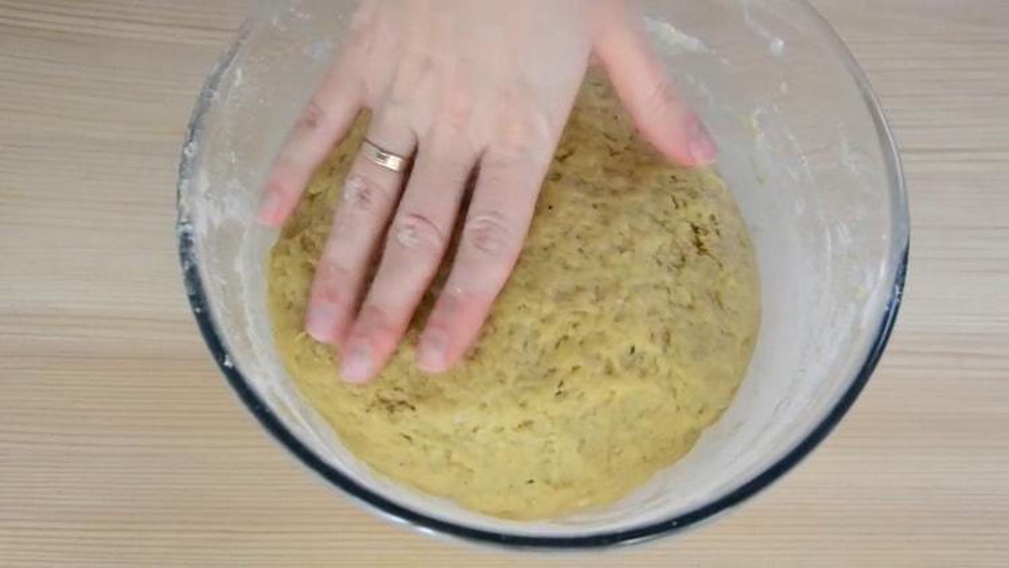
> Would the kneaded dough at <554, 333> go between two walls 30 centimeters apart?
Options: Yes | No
Yes
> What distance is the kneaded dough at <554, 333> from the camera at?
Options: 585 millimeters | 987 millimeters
585 millimeters
